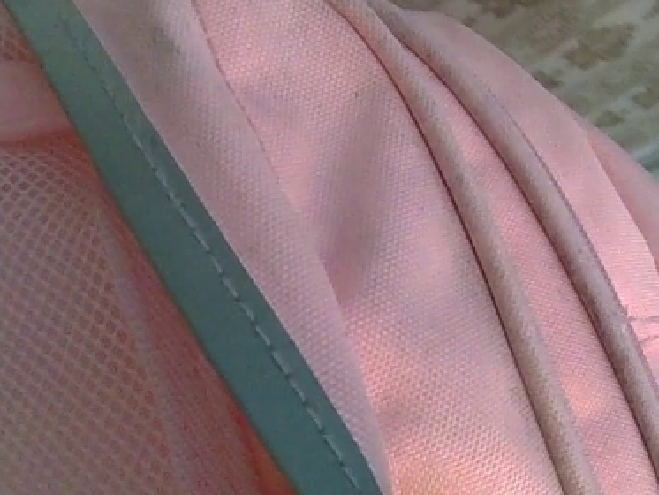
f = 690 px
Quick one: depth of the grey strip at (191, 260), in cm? 8.3 cm
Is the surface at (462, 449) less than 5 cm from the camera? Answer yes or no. No
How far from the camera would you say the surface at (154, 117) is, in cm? 10.2 cm
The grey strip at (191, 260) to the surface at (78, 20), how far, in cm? 4.5 cm
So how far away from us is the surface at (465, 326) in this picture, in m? 0.117 m
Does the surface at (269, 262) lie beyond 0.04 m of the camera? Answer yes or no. Yes
